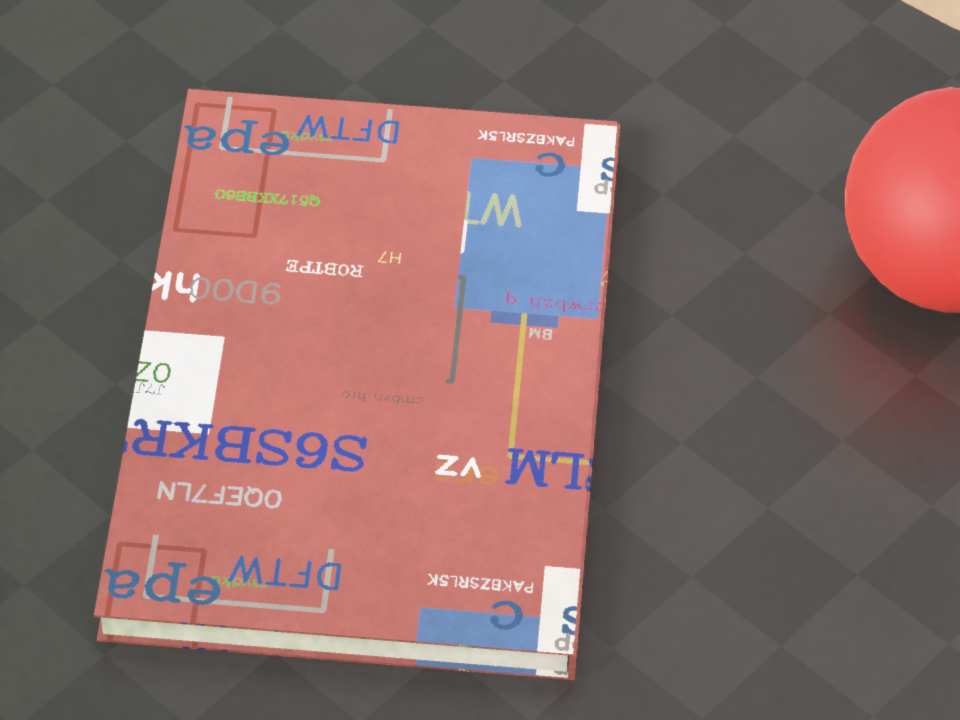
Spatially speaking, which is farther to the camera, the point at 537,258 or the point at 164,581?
the point at 537,258

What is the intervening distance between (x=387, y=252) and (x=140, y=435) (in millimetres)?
101

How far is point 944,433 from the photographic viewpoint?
3.619ft

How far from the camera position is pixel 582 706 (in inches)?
41.02

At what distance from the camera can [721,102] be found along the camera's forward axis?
1182 millimetres

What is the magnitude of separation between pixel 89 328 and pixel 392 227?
98 mm

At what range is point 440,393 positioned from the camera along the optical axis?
1092mm

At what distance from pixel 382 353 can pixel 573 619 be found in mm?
110

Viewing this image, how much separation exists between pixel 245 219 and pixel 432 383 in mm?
86

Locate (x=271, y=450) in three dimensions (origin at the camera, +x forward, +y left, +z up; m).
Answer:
(1.078, 0.061, -0.027)

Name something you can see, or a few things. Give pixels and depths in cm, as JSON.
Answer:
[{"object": "book", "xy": [367, 388], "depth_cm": 109.3}]

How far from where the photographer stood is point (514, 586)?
3.446 feet

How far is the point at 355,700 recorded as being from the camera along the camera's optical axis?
104.2 cm

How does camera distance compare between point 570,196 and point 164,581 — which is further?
point 570,196

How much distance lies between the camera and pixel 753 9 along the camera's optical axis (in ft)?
3.962

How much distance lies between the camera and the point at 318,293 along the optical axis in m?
1.114

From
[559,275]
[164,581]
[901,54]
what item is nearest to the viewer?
[164,581]

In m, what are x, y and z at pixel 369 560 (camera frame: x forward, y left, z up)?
(1.055, 0.032, -0.058)
